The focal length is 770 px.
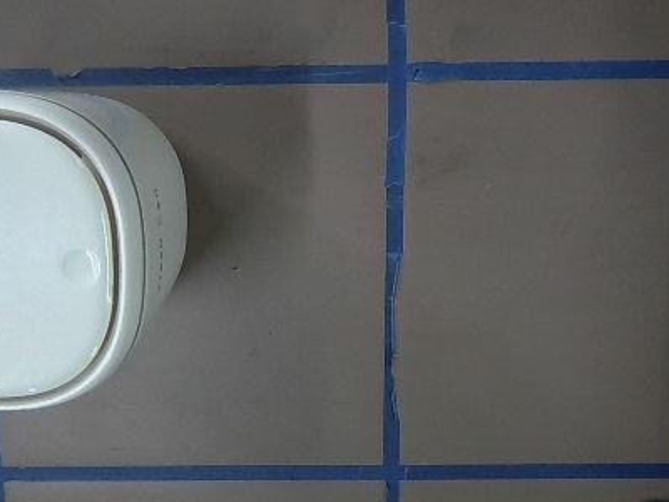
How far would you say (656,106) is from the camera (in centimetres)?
42.4

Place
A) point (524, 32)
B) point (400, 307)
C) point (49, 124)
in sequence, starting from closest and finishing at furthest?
1. point (49, 124)
2. point (524, 32)
3. point (400, 307)

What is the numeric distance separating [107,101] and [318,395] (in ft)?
0.68

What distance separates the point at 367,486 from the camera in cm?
48.0

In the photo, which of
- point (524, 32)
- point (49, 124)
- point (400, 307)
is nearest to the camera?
point (49, 124)

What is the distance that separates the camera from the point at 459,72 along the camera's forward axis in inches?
16.64

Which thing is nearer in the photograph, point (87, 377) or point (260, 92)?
point (87, 377)

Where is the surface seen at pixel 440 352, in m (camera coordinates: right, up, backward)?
(0.063, -0.060, -0.460)

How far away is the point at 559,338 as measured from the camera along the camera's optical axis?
1.498 ft

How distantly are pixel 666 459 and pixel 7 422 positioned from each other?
15.86 inches

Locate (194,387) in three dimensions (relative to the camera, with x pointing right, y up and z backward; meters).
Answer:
(-0.084, -0.082, -0.468)

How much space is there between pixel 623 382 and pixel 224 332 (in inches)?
9.43

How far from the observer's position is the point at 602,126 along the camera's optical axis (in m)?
0.43

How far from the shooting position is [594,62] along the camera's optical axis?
1.377ft

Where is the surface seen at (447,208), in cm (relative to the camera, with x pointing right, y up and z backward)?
(6.4, 2.4, -44.0)

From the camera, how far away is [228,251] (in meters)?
0.45

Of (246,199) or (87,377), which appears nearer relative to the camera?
(87,377)

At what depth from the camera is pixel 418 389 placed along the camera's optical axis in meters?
0.47

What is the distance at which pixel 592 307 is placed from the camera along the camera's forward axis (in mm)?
452

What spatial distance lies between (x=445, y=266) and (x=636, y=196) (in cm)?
11.5

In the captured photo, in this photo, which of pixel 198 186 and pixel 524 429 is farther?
pixel 524 429

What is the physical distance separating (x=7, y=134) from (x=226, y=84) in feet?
0.50

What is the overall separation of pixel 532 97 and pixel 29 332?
0.929ft
